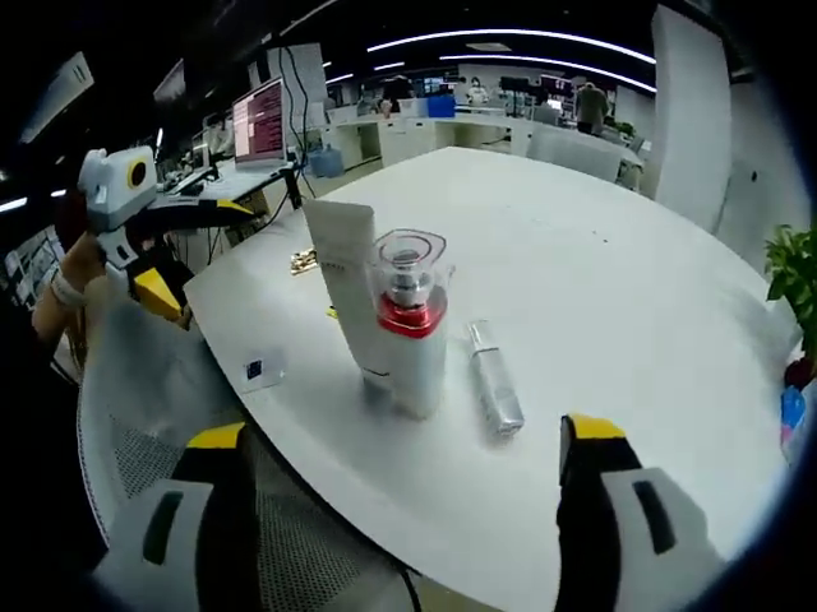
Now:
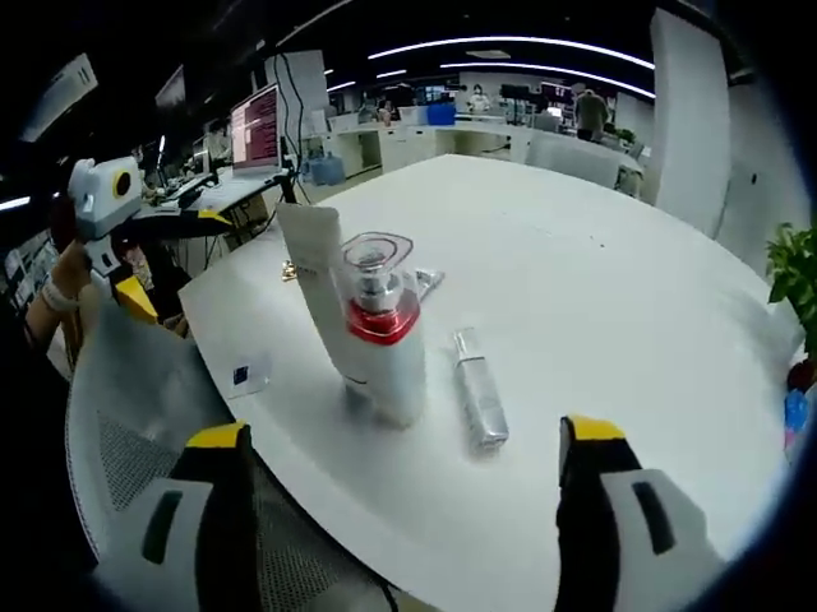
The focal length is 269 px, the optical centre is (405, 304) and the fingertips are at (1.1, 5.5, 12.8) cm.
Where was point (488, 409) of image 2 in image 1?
[503, 399]
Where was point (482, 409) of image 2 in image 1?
[497, 399]
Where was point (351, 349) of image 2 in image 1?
[379, 342]
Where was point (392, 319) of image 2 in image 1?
[422, 314]
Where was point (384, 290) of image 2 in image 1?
[416, 286]
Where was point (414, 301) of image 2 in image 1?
[442, 297]
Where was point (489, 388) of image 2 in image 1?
[504, 378]
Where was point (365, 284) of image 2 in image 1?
[398, 280]
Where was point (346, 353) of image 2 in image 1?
[372, 346]
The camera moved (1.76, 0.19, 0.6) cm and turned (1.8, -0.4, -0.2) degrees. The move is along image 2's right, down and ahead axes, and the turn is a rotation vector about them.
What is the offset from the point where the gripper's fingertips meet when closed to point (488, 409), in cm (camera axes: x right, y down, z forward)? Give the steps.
In image 1: (503, 399)
Lens distortion: too large to triangulate
Estimated depth ≈ 19.6 cm
Right of the camera ≈ 6.6 cm
Down from the camera ≈ 8.4 cm
Offset = (right, down, depth) - fingertips = (6.6, 8.4, 19.6) - (1.1, 5.5, 12.8) = (5.5, 2.9, 6.8) cm
Between the fingers? no
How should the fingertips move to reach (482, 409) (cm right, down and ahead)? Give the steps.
In image 1: (497, 399)
Lens distortion: too large to triangulate
Estimated depth ≈ 19.7 cm
Right of the camera ≈ 6.1 cm
Down from the camera ≈ 8.3 cm
Offset = (right, down, depth) - fingertips = (6.1, 8.3, 19.7) - (1.1, 5.5, 12.8) = (5.0, 2.8, 6.9) cm
Between the fingers? no
